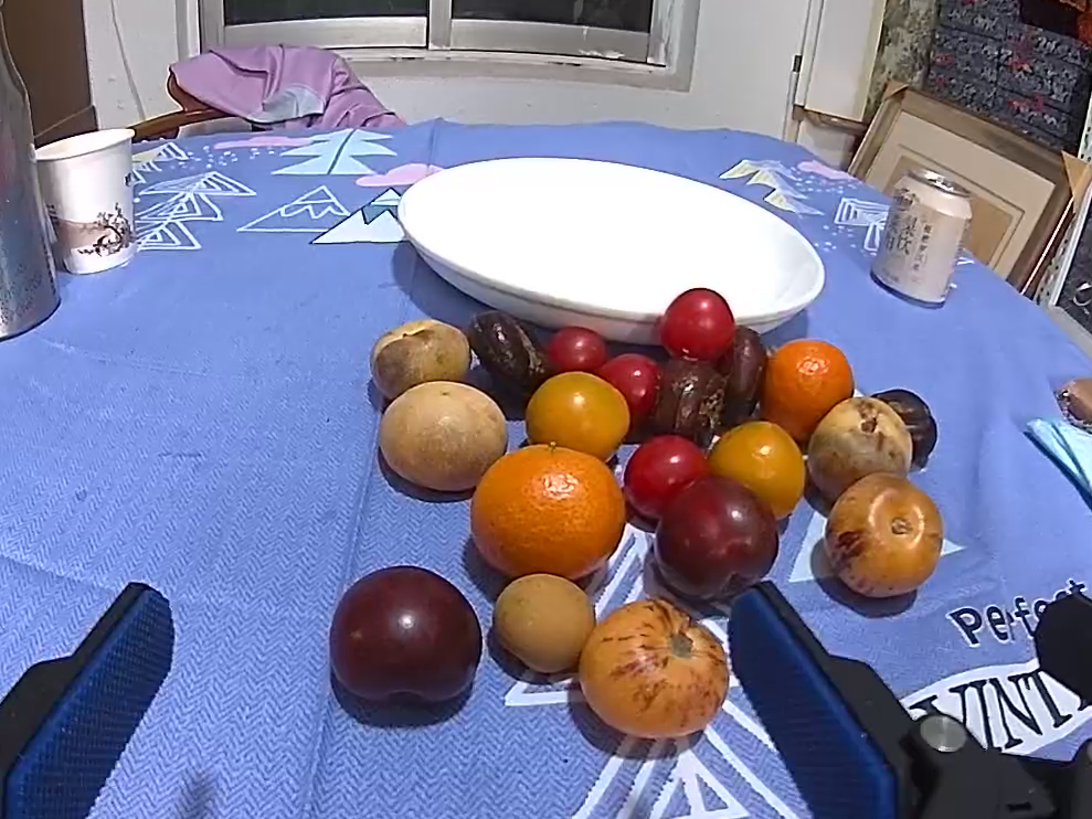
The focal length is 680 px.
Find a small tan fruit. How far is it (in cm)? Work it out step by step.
Position in the image: (542, 620)
Opposite edges: (523, 666), (561, 577)
Size in the image = sqrt((561 - 523)^2 + (666 - 577)^2) = 97 px
Real size ≈ 2.7 cm
Distance = focal length * real size / size in the image = 680 * 2.7 / 97 = 18.9 cm
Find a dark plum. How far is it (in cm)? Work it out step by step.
Position in the image: (405, 633)
Opposite edges: (329, 637), (481, 637)
Size in the image = 481 - 329 = 152 px
Real size ≈ 3.9 cm
Distance = focal length * real size / size in the image = 680 * 3.9 / 152 = 17.4 cm
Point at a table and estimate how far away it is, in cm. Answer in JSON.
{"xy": [127, 447], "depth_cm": 25.9}
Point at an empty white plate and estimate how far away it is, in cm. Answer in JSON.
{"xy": [602, 243], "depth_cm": 42.9}
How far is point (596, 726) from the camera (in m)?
0.17
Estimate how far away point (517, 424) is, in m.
0.28
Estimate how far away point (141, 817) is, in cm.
13.7
